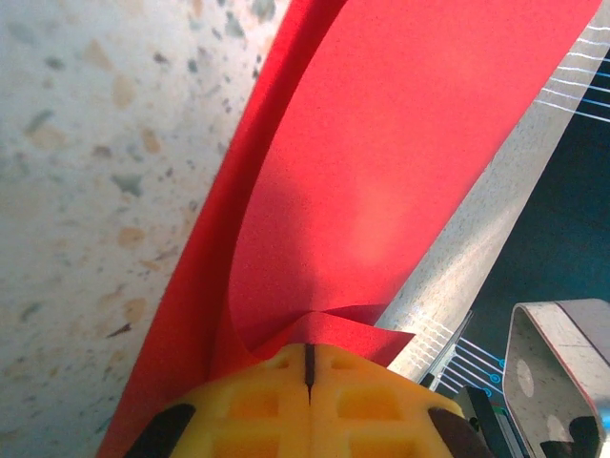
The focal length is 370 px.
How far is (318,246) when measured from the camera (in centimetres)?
8.0

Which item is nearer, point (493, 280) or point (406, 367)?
point (406, 367)

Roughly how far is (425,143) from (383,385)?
58 millimetres

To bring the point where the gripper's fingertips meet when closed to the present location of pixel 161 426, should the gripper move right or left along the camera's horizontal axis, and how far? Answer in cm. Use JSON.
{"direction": "left", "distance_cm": 2.3}

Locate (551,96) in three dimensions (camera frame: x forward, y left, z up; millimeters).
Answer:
(255, -171, 91)

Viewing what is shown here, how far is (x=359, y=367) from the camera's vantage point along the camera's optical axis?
0.248 feet

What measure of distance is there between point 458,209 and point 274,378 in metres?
0.14

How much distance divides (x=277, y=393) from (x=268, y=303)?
17 mm

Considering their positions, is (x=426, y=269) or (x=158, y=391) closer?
(x=158, y=391)

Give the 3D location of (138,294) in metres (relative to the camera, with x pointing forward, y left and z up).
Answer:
(0.048, 0.022, -0.009)

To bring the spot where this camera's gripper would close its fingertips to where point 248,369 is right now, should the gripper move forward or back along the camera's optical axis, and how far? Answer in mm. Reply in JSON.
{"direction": "back", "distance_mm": 18}

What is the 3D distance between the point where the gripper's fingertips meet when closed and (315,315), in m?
0.01

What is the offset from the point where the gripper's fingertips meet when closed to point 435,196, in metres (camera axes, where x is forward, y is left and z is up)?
(0.021, -0.039, 0.044)

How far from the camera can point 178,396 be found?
6.6 centimetres

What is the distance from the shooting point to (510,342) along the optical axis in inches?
4.44

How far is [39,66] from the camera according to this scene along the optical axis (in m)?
0.03

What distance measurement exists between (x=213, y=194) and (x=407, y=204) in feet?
0.22

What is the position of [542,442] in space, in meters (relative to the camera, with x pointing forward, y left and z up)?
(0.102, -0.066, -0.059)

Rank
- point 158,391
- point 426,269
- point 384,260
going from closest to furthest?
point 158,391 → point 384,260 → point 426,269

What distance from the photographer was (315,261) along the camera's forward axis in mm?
83

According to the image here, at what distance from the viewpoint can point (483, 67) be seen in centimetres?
9.2

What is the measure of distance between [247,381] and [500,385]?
0.75m

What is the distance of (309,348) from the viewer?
84 millimetres

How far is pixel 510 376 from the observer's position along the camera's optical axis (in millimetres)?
116

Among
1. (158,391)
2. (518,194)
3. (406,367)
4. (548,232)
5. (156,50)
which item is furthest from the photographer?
(548,232)

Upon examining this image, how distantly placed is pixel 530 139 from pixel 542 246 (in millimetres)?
402
